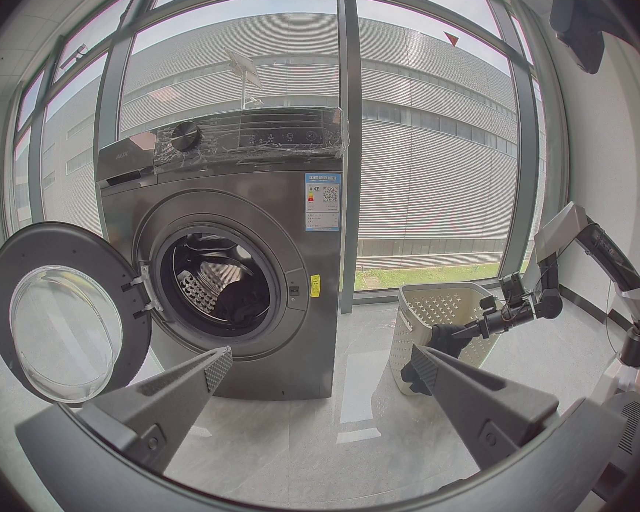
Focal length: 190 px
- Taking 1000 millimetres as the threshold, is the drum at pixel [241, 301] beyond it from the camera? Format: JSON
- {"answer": false}
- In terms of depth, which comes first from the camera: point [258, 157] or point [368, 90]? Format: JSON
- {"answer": "point [258, 157]"}
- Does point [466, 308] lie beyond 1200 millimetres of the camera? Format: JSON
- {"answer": false}
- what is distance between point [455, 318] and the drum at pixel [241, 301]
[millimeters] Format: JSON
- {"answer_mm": 861}
